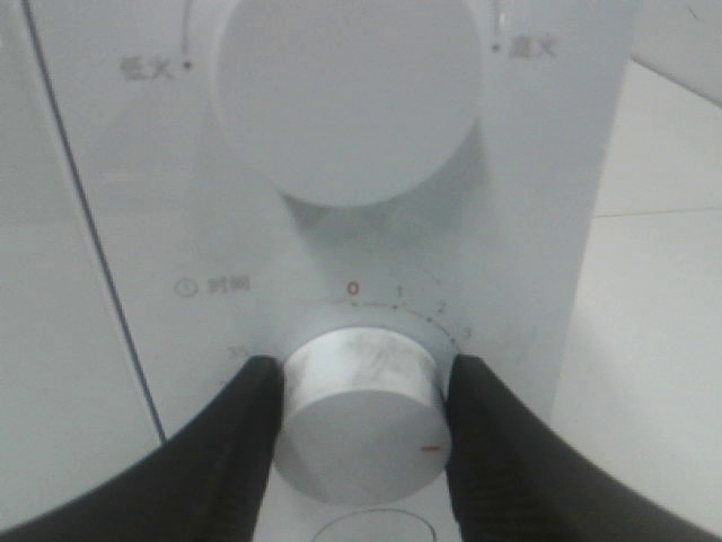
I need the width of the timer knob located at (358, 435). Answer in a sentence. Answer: A gripper closing on the timer knob located at (358, 435) needs an opening of about 3.0 cm.
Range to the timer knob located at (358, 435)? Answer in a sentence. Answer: The depth at the timer knob located at (358, 435) is 10.7 cm.
